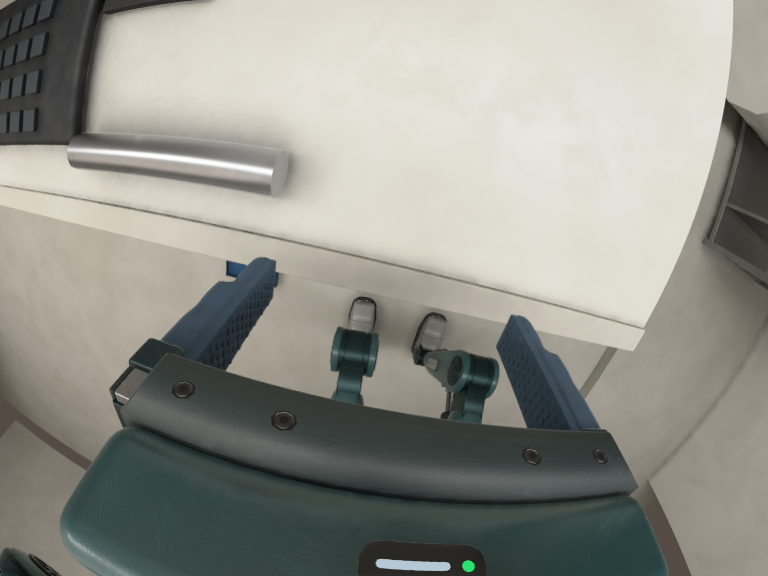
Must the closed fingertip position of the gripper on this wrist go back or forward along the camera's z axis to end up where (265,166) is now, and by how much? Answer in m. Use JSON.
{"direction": "forward", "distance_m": 0.052}

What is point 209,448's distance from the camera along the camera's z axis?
0.05 meters

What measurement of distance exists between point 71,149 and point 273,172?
213 mm

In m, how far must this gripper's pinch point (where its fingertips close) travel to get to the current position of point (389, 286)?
0.13

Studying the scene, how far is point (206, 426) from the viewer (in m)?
0.05

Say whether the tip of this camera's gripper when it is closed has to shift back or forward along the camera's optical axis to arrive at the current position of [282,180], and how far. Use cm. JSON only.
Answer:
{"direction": "forward", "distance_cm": 8.0}

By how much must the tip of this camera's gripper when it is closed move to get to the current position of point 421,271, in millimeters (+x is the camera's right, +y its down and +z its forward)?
(27, -22, 121)

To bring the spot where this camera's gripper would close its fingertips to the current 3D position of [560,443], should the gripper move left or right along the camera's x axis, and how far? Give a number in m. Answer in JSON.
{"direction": "right", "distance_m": 0.036}

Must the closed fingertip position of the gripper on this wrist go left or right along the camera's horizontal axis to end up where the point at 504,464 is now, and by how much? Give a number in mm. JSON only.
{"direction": "right", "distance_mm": 19}

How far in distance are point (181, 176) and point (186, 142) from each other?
0.03 meters

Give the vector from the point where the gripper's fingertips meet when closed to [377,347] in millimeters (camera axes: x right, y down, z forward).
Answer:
(-18, 118, 550)

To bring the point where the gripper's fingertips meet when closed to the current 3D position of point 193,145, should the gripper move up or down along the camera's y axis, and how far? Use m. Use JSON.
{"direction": "up", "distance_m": 0.112}

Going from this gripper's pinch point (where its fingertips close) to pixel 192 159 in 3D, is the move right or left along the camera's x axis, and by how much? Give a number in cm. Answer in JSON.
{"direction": "left", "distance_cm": 14.0}

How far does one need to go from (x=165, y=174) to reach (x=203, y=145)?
0.04 meters

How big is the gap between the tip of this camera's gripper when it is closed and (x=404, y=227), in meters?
0.12

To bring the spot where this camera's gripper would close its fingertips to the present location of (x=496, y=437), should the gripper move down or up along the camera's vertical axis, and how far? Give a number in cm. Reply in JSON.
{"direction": "down", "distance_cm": 2.3}

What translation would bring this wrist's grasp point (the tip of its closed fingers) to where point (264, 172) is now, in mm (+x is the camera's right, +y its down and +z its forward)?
(-84, -85, 53)

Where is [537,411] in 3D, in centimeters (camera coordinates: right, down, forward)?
(5.6, 4.5, 10.9)

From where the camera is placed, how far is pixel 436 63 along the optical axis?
20.3 centimetres

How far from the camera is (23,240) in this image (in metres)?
1.09
